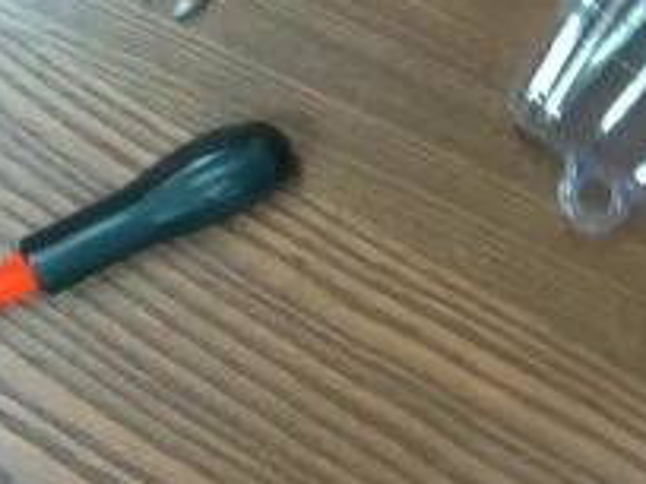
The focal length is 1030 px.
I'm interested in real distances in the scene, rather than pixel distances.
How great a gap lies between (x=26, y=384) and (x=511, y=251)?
0.470 ft

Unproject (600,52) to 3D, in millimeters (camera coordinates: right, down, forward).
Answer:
(79, -54, 288)

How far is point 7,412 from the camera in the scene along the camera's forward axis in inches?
11.56

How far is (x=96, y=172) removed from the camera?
292 millimetres

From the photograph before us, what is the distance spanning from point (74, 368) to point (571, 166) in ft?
0.50

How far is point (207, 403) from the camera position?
0.972 ft

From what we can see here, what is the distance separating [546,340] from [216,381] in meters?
0.10

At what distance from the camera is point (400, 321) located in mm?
298

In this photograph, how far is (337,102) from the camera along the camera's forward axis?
0.965ft

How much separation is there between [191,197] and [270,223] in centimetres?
2.9

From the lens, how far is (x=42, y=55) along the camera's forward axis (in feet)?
0.95

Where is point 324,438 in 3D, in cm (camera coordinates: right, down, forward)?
(0.1, 5.7, 29.9)

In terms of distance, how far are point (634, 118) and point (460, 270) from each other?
6.6 cm

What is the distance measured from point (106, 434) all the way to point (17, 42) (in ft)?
0.37

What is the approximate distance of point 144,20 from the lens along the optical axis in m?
0.29

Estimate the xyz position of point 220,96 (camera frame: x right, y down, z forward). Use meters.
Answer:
(-0.029, -0.041, 0.292)

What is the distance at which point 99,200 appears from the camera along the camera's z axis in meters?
0.29

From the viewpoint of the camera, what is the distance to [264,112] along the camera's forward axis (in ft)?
0.96
